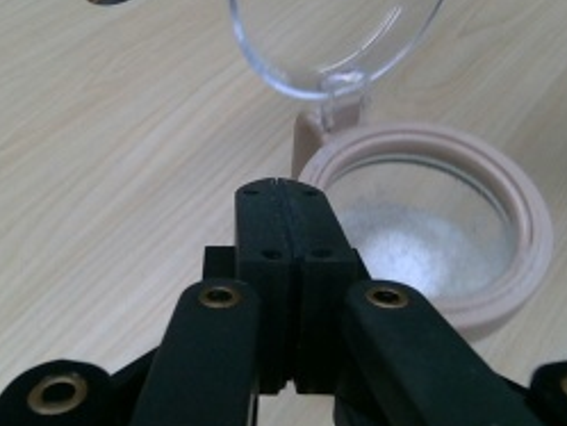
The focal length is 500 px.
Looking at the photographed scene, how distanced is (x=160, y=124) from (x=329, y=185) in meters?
0.177

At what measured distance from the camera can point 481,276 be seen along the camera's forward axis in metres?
0.165

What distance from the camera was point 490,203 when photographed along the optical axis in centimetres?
17.6

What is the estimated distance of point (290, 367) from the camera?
0.285 ft

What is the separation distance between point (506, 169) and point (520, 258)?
1.32 inches

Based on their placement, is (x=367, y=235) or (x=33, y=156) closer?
(x=367, y=235)

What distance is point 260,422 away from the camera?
8.21 inches

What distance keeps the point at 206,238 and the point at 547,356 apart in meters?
0.170

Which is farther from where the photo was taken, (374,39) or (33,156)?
(33,156)

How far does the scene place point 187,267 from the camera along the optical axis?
0.253 metres

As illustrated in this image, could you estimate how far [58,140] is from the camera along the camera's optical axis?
1.004 ft

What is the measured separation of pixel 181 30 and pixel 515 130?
24.3 cm

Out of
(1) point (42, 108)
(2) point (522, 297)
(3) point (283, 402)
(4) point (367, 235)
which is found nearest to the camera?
(2) point (522, 297)

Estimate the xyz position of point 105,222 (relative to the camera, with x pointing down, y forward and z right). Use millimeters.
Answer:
(5, 269, -99)

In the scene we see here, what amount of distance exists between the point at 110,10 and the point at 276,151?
0.206 meters

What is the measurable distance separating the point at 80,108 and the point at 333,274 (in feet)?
0.962

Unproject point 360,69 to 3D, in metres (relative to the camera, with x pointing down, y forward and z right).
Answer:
(-0.052, 0.182, 0.027)

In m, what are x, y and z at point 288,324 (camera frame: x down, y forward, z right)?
(0.020, 0.086, 0.001)

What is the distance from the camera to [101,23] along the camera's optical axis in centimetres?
37.9

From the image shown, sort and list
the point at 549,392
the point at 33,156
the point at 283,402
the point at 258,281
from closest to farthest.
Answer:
1. the point at 549,392
2. the point at 258,281
3. the point at 283,402
4. the point at 33,156

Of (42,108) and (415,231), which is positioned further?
(42,108)

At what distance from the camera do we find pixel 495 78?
1.109 feet

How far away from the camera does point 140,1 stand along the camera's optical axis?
0.396 m
